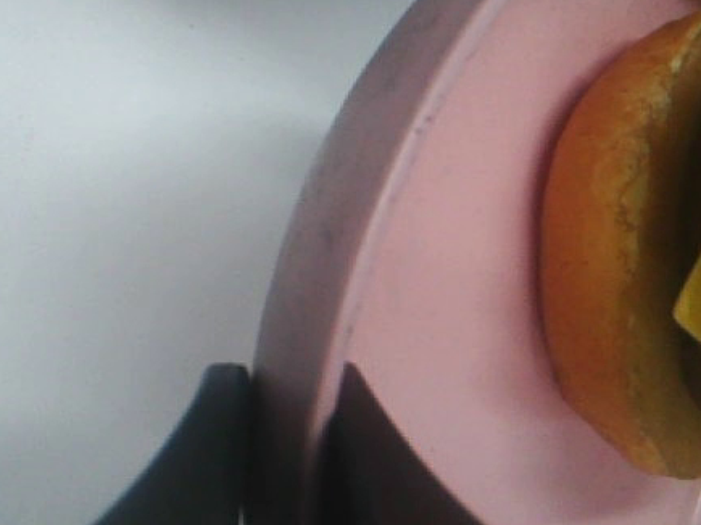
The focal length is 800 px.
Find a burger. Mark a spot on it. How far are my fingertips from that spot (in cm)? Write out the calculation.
Where the fingertips would meet: pixel (280, 423), depth ~ 12.0 cm
Burger: pixel (640, 292), depth ~ 14.8 cm
Ahead = object depth - fingertip depth = 14.8 - 12.0 = 2.8 cm
Right of the fingertips ~ 6.6 cm
Down from the fingertips ~ -1.7 cm
Straight-line distance = sqrt(ahead**2 + right**2 + down**2) = sqrt(2.8**2 + 6.6**2 + (-1.7)**2) = 7.4 cm
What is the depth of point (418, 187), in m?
0.140
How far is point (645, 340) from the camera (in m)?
0.149
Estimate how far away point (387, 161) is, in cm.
9.5
